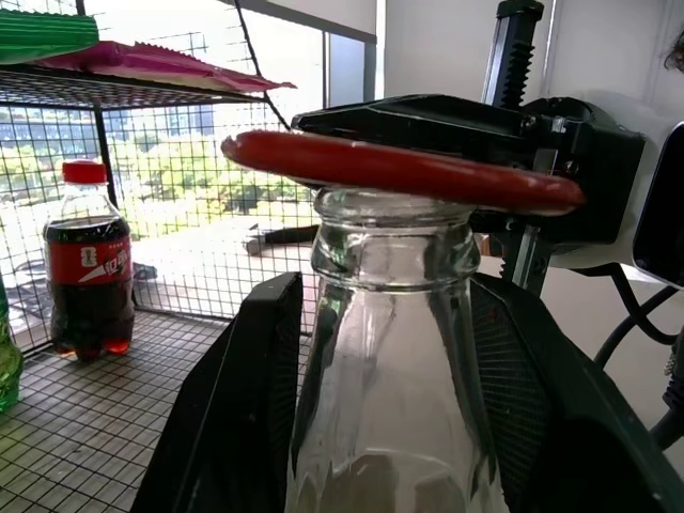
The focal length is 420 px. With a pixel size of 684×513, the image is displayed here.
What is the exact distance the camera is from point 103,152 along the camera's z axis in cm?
39.9

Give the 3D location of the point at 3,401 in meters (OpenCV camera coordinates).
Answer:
(-0.232, 0.098, 0.284)

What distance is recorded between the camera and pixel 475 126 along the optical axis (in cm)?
10.8

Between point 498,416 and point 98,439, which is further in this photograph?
point 98,439

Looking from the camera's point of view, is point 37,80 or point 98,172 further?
point 98,172

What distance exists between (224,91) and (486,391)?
319 millimetres

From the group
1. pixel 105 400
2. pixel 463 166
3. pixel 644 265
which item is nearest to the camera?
pixel 463 166

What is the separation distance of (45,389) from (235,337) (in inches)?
12.70

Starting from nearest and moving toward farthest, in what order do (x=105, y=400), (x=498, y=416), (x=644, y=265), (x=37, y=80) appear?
1. (x=498, y=416)
2. (x=644, y=265)
3. (x=37, y=80)
4. (x=105, y=400)

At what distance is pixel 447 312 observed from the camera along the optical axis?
8.0cm

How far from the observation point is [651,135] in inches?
4.83

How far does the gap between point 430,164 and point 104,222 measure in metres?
0.33

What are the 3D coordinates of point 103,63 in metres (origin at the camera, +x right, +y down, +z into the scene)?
(-0.115, -0.093, 0.199)

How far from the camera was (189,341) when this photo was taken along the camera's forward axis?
379 mm

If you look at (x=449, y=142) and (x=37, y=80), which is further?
(x=37, y=80)

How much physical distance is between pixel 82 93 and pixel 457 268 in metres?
0.30

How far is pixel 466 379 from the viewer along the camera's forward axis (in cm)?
8.1

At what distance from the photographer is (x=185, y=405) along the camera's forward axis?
2.49 inches

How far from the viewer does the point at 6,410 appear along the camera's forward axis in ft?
0.95

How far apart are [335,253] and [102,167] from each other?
12.61 inches

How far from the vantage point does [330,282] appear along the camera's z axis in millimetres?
84

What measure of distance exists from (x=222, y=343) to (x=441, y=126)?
0.230ft

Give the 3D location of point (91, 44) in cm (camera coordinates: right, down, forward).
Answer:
(-8.6, -7.3, 14.1)
